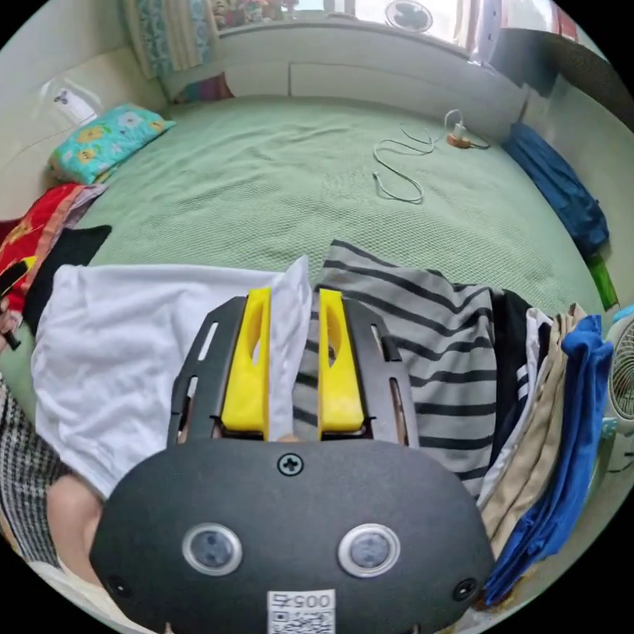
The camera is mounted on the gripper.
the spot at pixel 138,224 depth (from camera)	0.323 m.
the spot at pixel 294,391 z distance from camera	0.198 m.
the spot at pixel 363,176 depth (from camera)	0.414 m.
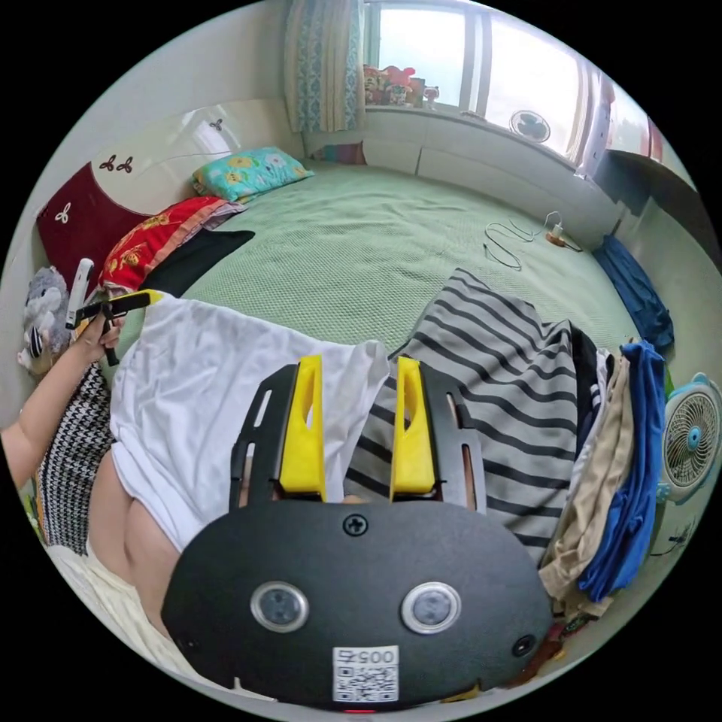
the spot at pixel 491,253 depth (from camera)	0.439 m.
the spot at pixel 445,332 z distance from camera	0.238 m.
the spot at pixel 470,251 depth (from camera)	0.429 m.
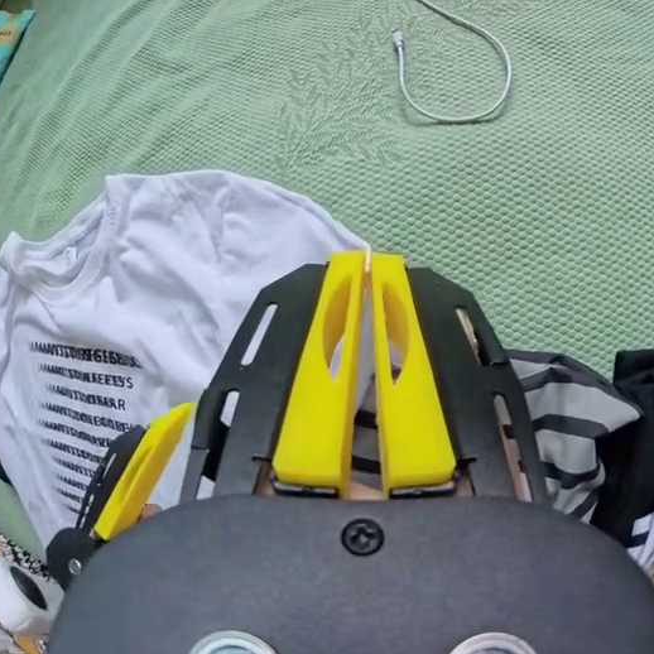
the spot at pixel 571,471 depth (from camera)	0.170 m.
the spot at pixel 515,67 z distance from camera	0.228 m.
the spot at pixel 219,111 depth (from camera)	0.311 m.
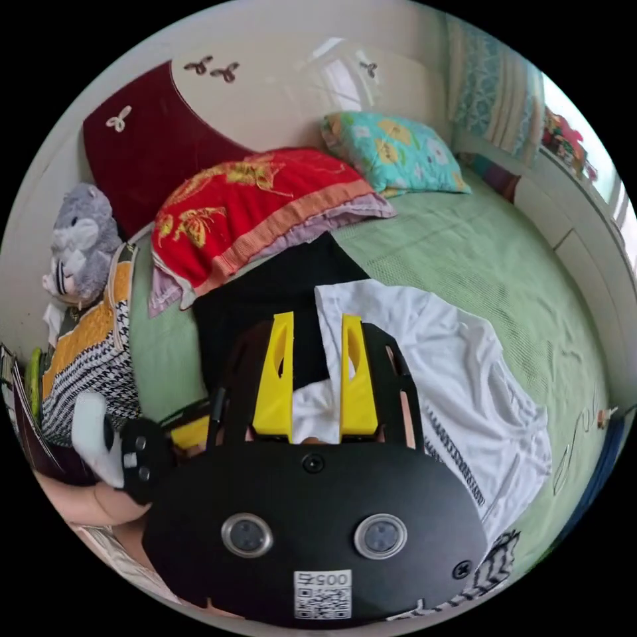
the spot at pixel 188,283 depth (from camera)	0.311 m.
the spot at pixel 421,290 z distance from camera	0.285 m.
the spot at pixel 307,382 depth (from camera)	0.223 m.
